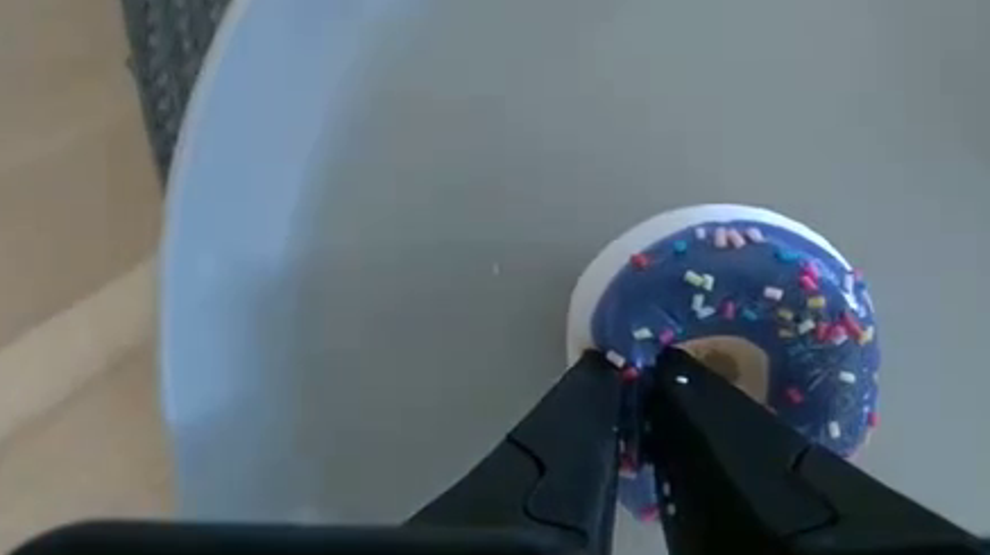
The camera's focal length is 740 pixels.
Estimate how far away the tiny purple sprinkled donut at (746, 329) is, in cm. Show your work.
Actual size ≈ 4.5 cm
Edges: (597, 258), (878, 358)
Size in the image = √((878 − 597)² + (358 − 258)²) = 298 px
Distance from the camera = focal length × actual size ÷ size in the image = 740 × 4.5 ÷ 298 = 11.2 cm
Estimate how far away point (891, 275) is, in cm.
13.3
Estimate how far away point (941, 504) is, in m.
0.137
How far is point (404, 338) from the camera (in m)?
0.119
